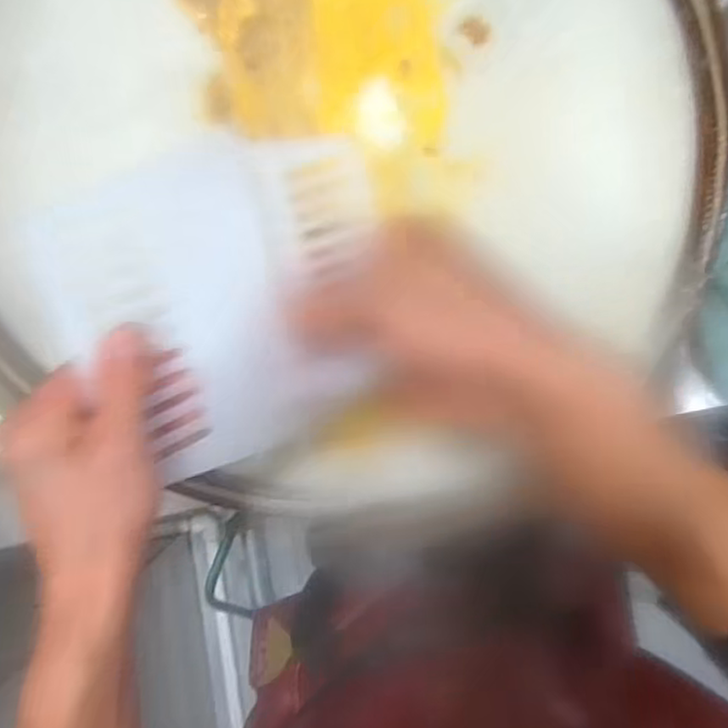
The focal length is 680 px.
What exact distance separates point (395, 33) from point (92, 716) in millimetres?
496

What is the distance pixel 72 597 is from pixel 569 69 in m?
0.486

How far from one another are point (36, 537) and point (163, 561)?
3.196ft

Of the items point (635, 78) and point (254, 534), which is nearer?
point (635, 78)

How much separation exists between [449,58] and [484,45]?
0.030m

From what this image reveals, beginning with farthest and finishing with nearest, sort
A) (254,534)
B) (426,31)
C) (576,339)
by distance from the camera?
(254,534) → (426,31) → (576,339)

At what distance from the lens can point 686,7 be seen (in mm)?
516

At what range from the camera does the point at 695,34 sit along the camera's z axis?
51.5 centimetres

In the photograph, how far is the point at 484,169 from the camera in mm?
517

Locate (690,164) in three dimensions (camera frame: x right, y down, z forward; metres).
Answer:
(0.256, -0.157, 0.501)

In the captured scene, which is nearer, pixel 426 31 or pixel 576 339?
pixel 576 339

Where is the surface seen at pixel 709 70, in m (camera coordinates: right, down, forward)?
(0.278, -0.235, 0.508)

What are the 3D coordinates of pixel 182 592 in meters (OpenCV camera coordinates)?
(-0.301, 0.388, 1.240)

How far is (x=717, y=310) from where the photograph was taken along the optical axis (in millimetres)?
535

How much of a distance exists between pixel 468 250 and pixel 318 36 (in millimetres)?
212

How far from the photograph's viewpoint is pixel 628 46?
511 millimetres

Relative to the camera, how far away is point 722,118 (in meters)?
0.501

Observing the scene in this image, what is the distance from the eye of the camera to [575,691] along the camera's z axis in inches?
12.44

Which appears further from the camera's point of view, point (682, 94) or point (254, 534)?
point (254, 534)

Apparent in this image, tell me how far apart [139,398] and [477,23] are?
405 millimetres

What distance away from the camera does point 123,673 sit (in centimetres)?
33.6

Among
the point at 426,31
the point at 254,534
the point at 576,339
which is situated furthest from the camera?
the point at 254,534

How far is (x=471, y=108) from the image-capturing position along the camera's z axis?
523 mm
